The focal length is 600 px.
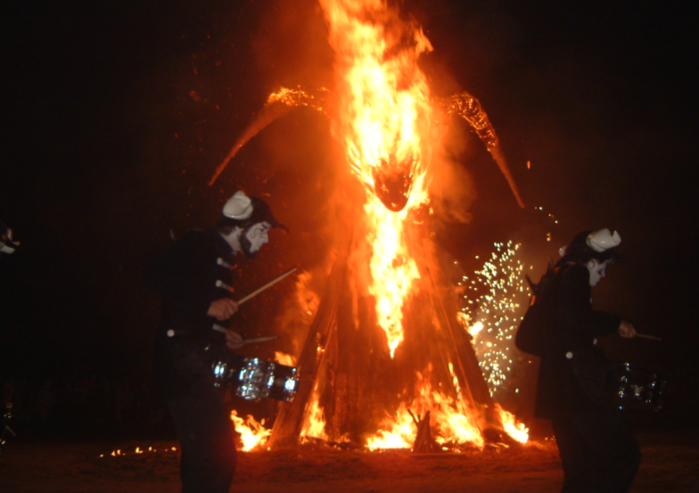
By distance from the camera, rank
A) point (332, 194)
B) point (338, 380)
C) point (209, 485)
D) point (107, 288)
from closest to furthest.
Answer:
1. point (209, 485)
2. point (338, 380)
3. point (332, 194)
4. point (107, 288)

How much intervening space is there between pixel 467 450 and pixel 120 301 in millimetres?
15705

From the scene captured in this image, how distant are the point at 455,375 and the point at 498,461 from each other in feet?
5.49

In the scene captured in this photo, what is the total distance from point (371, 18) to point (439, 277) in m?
4.11

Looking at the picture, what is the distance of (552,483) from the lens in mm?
5656

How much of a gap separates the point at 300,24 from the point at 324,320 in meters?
4.64

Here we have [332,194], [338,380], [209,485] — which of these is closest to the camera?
[209,485]

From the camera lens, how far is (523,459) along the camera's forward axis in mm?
7566

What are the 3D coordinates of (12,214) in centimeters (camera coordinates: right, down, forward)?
(-997, -95, 1791)

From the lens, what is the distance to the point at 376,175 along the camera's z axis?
29.6 feet

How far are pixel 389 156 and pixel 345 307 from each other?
2342 millimetres

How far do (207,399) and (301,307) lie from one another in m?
8.81

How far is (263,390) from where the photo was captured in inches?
142

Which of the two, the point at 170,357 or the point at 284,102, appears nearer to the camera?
the point at 170,357

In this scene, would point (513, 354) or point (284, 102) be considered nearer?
point (284, 102)

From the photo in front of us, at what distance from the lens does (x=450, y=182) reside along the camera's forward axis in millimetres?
10172

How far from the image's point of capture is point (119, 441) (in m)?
10.2

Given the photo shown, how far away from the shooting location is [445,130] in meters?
9.67

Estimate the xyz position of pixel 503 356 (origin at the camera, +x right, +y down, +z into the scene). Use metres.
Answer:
(3.03, 2.16, 11.93)

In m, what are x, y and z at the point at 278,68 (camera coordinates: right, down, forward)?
(-1.11, -2.80, 9.51)

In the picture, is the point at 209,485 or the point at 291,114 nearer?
the point at 209,485

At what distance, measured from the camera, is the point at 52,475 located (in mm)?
6520

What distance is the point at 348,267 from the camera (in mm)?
9000
